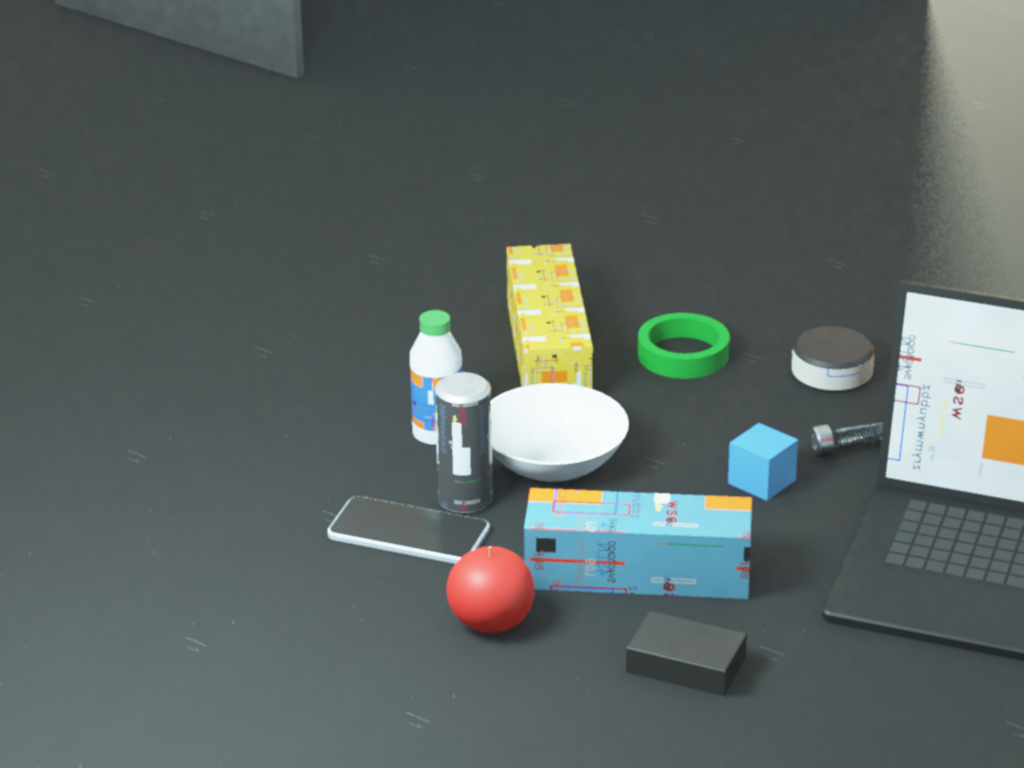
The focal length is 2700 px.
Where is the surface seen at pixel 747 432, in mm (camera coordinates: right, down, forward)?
(233, 48, 2666)

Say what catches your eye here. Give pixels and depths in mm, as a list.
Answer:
- cube (762, 461): 2630 mm
- can (464, 443): 2586 mm

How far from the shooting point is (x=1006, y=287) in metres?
3.007

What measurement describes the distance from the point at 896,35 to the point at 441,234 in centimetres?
80.9

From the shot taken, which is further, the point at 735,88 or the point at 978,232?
the point at 735,88

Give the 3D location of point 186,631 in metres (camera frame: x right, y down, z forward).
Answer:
(-0.298, 0.227, 2.474)

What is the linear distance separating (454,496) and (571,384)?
0.233m

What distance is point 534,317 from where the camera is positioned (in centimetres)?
281.8

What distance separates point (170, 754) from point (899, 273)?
111.3cm

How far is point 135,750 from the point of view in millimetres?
2327

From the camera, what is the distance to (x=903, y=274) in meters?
3.035

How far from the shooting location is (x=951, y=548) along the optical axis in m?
2.553

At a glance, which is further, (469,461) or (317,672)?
(469,461)

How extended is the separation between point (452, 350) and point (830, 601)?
1.561ft

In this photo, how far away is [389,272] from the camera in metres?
3.051

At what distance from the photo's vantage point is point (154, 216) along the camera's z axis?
3.174 metres

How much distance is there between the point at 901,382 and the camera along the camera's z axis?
8.560ft

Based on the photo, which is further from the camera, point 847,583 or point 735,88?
point 735,88
